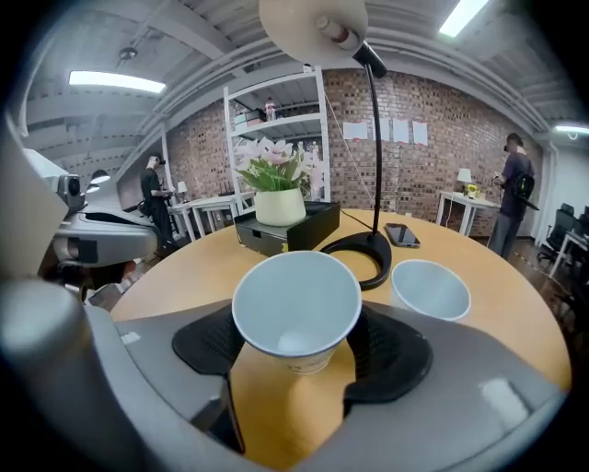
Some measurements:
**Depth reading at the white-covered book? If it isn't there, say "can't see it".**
can't see it

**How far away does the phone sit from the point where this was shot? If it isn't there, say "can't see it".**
The phone sits about 329 millimeters away.

